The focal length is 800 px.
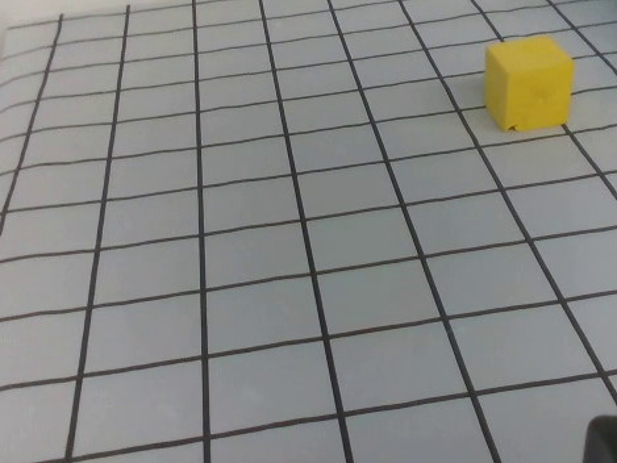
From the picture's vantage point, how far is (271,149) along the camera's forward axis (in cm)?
44.8

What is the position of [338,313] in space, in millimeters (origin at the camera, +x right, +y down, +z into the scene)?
(13, 35, 335)

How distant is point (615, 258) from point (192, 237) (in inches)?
7.65

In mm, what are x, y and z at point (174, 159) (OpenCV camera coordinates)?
(-74, -39, 447)

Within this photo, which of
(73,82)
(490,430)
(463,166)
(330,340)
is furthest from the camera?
(73,82)

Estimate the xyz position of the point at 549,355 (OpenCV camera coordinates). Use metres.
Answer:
(0.093, 0.048, 0.304)

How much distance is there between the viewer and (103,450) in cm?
28.9

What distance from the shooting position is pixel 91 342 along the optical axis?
1.099ft

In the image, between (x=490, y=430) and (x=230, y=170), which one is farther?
(x=230, y=170)

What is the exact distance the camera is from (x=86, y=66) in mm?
554

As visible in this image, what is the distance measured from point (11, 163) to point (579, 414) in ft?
1.094

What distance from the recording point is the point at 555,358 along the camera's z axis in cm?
30.3

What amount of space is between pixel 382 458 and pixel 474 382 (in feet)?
0.161

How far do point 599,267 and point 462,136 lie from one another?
126 mm

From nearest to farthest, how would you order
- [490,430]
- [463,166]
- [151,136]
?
[490,430]
[463,166]
[151,136]

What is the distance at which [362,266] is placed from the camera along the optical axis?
0.358 m

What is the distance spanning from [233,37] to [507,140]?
0.753 ft

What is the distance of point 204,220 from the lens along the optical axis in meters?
0.399

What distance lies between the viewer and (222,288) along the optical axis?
35.5 centimetres

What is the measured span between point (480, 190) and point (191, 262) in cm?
14.6

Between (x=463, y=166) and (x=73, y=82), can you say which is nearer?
(x=463, y=166)

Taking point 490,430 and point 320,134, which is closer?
point 490,430

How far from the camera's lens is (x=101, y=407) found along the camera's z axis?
30.6 centimetres
